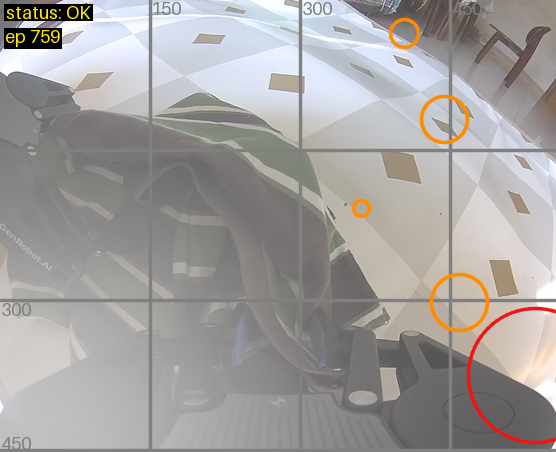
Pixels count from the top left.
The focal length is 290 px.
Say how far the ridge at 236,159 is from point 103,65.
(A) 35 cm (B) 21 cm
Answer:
A
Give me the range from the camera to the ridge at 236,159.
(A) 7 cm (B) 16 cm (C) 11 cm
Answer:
C
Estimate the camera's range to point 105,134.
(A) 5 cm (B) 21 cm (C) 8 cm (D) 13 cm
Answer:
D
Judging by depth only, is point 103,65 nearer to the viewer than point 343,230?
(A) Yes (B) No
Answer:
B
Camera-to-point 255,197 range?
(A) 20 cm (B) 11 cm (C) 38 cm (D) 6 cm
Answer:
B
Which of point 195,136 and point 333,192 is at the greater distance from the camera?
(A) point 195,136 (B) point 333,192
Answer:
B
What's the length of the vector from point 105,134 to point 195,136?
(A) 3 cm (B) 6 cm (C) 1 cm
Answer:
B
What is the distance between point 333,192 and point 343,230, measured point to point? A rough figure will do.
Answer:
4 cm.
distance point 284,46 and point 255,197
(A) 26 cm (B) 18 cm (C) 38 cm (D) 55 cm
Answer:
C
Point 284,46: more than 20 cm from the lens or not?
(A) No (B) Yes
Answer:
B
